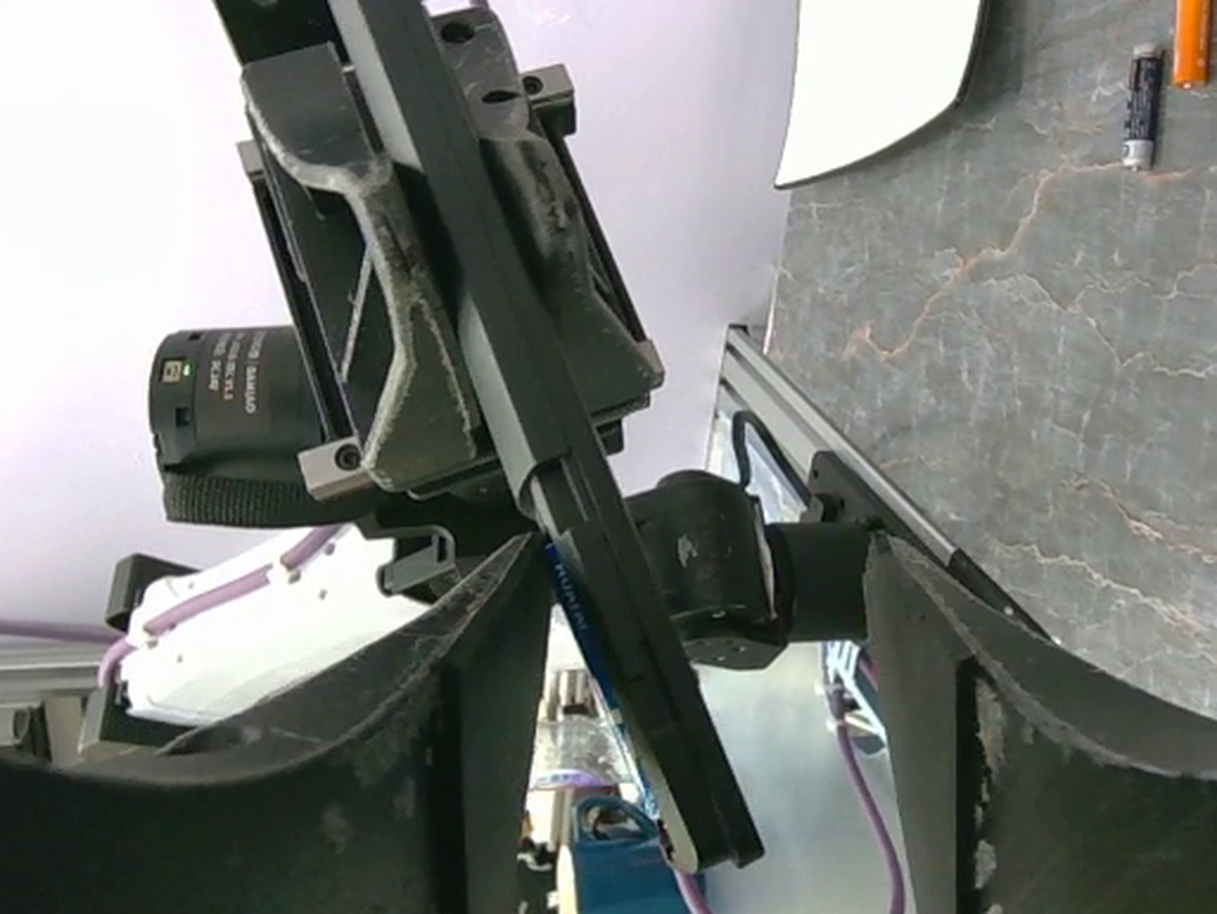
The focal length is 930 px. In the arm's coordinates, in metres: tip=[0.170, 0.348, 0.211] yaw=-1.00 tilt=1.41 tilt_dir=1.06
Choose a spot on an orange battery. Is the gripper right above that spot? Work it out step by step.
Orange battery: at (1192, 13)
Where the gripper would land: right of the picture
Error right in the picture: about -0.065 m
Error up in the picture: about 0.183 m
Picture right, in the arm's axes = (cos(yaw), sin(yaw)) = (cos(-1.00), sin(-1.00)) = (0.540, -0.841)
Picture up, in the arm's axes = (-sin(yaw), cos(yaw)) = (0.841, 0.540)
Move = error right * picture right + error up * picture up = -0.065 * (0.540, -0.841) + 0.183 * (0.841, 0.540) = (0.119, 0.153) m
Target = tip + move = (0.170, 0.348) + (0.119, 0.153) = (0.289, 0.501) m
Distance to move = sqrt(0.119^2 + 0.153^2) = 0.194 m
Lined up (within 0.02 m)? 0.194 >= 0.02, so no
